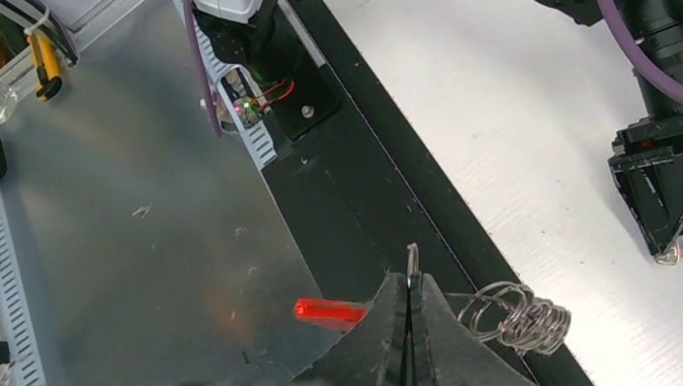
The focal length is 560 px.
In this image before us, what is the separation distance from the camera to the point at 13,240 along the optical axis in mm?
756

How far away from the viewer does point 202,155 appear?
667 millimetres

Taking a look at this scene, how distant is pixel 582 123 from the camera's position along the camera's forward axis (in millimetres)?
483

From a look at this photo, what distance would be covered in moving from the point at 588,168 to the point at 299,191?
28.9 cm

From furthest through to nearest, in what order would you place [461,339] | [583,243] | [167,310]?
1. [167,310]
2. [583,243]
3. [461,339]

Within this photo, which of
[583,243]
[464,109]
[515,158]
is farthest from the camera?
[464,109]

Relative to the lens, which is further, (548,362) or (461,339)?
(548,362)

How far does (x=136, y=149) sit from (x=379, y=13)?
339mm

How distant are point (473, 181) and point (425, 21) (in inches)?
7.72

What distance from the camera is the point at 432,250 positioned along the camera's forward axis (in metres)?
0.506

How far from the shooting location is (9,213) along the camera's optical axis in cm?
77.6

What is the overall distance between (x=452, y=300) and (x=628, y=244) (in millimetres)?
157

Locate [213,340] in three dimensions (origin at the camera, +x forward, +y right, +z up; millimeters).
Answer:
(576, -127, -150)

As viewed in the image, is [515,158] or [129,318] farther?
[129,318]

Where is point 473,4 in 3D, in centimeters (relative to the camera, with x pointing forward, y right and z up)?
(57.7, 14.0, 19.9)

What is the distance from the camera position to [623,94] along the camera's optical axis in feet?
1.562

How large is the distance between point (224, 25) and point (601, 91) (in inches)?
14.10

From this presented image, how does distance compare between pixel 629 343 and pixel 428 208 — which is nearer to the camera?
pixel 629 343

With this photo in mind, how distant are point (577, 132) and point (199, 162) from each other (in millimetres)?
417

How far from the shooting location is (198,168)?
66.3 centimetres

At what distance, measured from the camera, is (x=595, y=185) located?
0.461m

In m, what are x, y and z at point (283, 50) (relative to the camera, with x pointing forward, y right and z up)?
(0.624, -0.061, 0.155)

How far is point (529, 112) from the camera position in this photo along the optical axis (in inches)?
20.06
